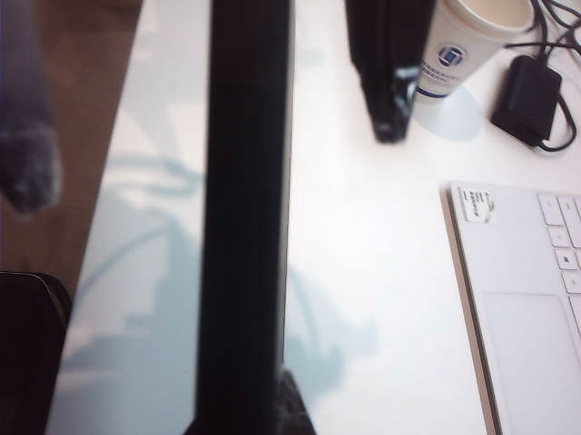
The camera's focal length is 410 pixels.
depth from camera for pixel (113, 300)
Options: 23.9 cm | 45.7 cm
23.9 cm
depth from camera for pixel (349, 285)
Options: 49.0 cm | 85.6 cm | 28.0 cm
28.0 cm
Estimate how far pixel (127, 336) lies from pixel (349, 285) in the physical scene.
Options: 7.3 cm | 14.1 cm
14.1 cm
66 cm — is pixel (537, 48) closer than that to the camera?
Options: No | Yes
Yes
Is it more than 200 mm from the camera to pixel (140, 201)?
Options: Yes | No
Yes
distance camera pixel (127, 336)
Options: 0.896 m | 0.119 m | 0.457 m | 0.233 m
0.233 m
